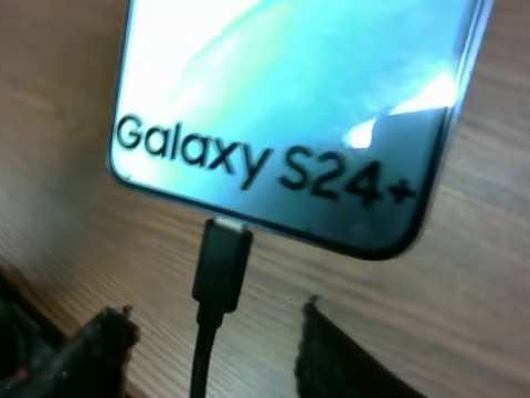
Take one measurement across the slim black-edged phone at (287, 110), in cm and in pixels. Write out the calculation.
True size ≈ 7.3 cm
Opposite edges: (119, 88), (449, 132)
Size in the image = √((449 − 119)² + (132 − 88)²) = 333 px
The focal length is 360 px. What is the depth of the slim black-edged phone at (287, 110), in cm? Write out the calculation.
Distance = focal length × true size / size in the image = 360 × 7.3 / 333 = 7.9 cm
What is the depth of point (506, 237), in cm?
22.6
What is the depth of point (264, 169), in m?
0.076
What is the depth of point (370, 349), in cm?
25.4
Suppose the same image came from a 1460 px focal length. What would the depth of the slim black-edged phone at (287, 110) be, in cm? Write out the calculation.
Distance = focal length × true size / size in the image = 1460 × 7.3 / 333 = 32.0 cm
